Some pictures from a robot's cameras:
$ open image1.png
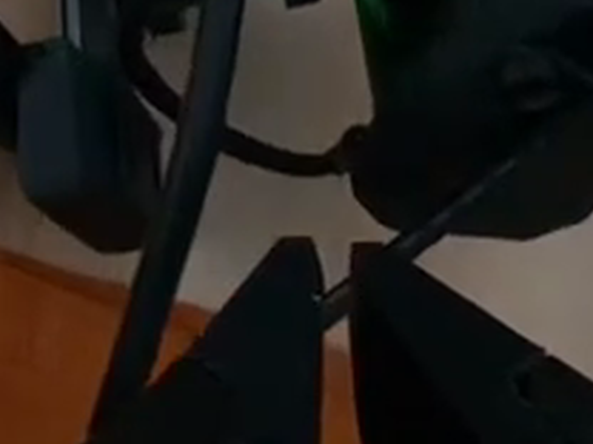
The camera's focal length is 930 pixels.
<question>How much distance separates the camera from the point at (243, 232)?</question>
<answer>28.4 cm</answer>
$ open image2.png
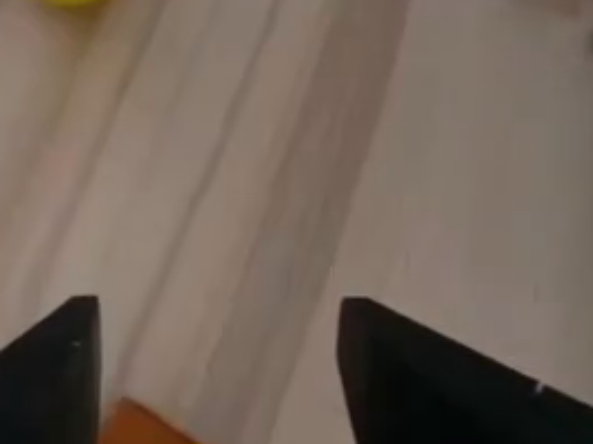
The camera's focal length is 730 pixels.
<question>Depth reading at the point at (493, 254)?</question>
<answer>27.1 cm</answer>
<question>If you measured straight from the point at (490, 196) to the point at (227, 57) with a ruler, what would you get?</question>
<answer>10.8 cm</answer>
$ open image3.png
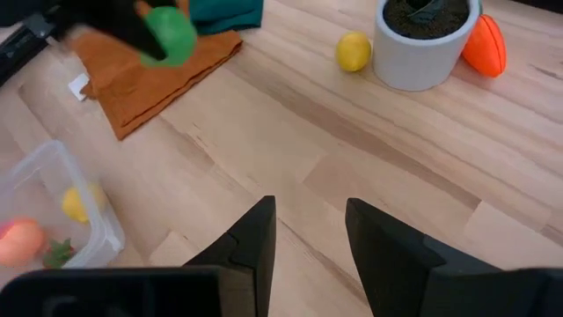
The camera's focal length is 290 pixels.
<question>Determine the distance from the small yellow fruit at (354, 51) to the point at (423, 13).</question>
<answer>8.2 cm</answer>
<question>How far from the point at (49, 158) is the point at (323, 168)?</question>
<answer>33.8 cm</answer>
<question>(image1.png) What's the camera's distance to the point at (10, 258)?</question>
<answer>26.2 cm</answer>
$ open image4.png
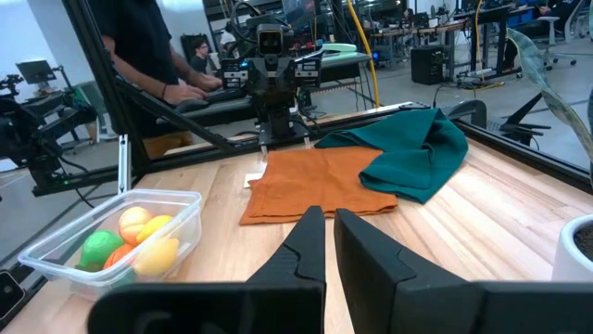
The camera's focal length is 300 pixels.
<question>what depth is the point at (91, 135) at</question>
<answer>347.6 cm</answer>
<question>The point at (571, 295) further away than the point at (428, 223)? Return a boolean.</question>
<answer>false</answer>
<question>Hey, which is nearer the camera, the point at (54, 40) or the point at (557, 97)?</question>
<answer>the point at (557, 97)</answer>
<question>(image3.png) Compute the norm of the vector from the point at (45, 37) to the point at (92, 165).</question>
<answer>31.7 cm</answer>
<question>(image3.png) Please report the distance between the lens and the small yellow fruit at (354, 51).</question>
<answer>33.3 cm</answer>
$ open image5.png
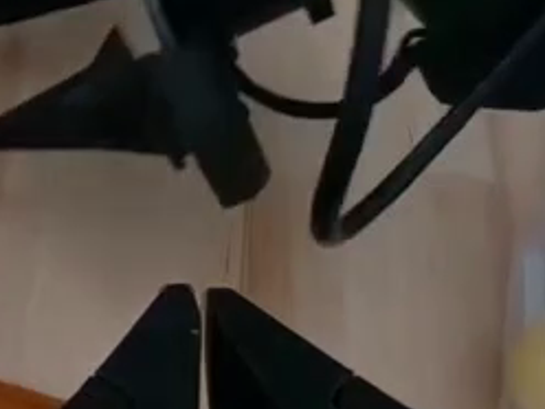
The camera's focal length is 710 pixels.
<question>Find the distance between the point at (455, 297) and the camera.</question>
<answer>35.2 cm</answer>
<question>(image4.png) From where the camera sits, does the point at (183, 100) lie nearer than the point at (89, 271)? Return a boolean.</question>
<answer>false</answer>
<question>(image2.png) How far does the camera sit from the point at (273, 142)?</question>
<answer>26.4 cm</answer>
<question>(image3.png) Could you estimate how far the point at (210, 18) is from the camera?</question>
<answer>44.7 cm</answer>
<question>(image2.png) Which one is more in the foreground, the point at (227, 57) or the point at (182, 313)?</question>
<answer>the point at (182, 313)</answer>
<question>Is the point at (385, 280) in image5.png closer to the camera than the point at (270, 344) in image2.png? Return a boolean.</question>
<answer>false</answer>
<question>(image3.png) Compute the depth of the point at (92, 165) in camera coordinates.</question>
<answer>40.4 cm</answer>
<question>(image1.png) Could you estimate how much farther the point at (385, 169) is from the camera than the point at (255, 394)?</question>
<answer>12.0 cm</answer>
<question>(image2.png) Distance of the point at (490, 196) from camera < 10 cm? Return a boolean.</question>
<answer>false</answer>
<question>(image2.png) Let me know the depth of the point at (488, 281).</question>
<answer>26.7 cm</answer>
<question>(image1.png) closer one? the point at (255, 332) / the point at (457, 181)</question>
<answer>the point at (255, 332)</answer>
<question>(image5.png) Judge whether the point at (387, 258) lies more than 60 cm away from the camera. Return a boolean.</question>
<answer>false</answer>
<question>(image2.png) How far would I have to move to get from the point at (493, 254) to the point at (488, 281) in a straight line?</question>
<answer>1.0 cm</answer>
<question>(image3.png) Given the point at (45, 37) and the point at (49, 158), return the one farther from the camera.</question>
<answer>the point at (45, 37)</answer>
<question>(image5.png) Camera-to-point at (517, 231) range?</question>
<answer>38.4 cm</answer>
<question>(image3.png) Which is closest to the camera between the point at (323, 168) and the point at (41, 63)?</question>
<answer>the point at (323, 168)</answer>
